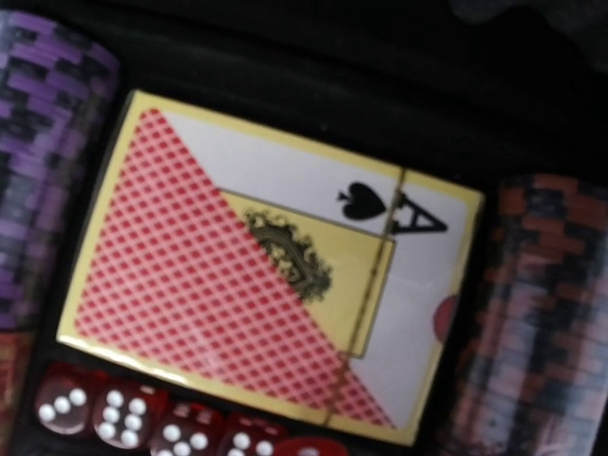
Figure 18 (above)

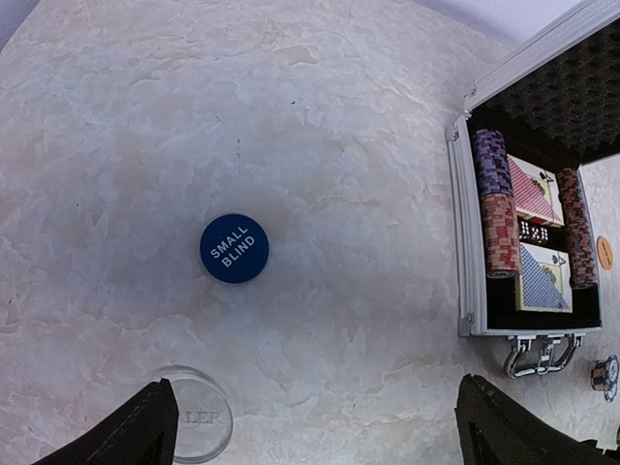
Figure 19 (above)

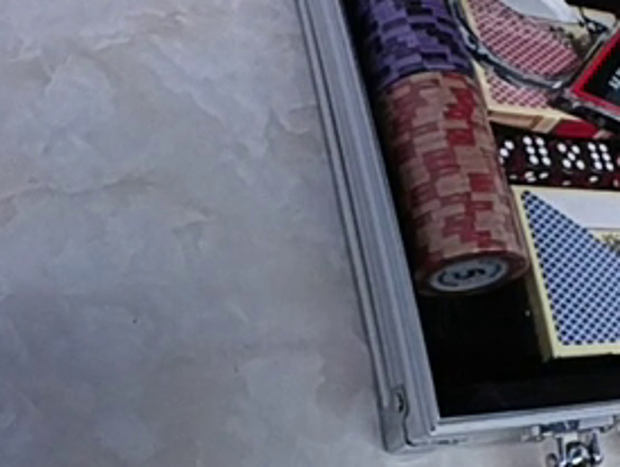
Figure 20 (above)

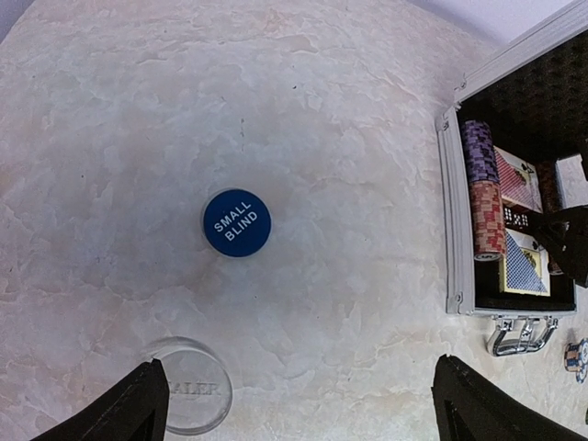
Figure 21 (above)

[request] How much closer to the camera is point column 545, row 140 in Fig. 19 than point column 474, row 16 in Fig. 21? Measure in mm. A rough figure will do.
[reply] 112 mm.
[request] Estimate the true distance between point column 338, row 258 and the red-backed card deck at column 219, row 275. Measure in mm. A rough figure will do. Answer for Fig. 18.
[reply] 28 mm.
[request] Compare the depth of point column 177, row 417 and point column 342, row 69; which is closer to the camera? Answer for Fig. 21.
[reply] Point column 177, row 417.
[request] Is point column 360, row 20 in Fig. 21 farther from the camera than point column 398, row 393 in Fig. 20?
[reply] Yes.
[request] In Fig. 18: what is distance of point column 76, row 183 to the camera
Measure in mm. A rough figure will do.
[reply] 109 mm.
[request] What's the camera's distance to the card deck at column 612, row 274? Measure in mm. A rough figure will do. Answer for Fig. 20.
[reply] 275 mm.
